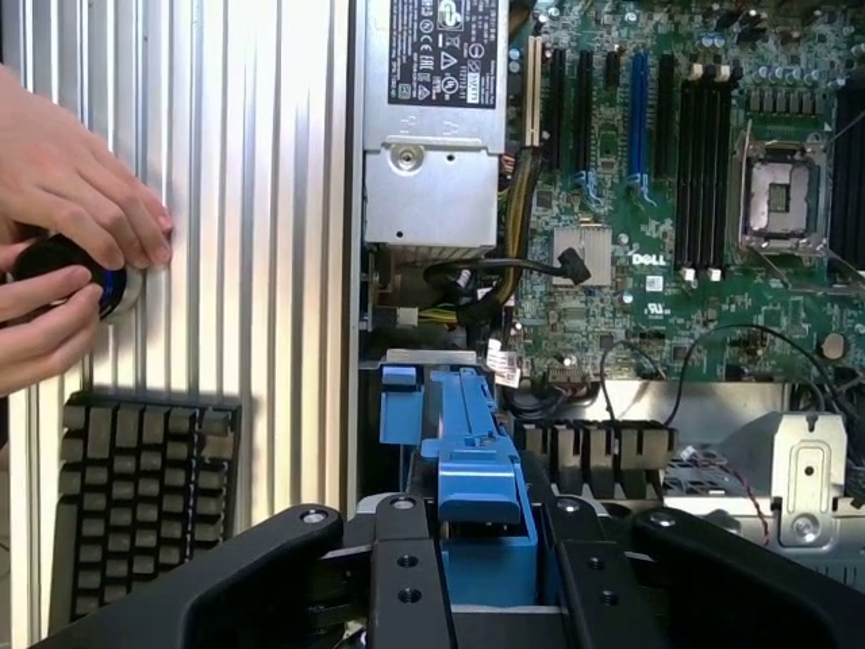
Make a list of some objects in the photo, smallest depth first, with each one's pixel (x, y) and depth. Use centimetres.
- silver power supply: [434, 115]; 24.7 cm
- black keyboard: [146, 487]; 38.2 cm
- green motherboard: [789, 62]; 40.6 cm

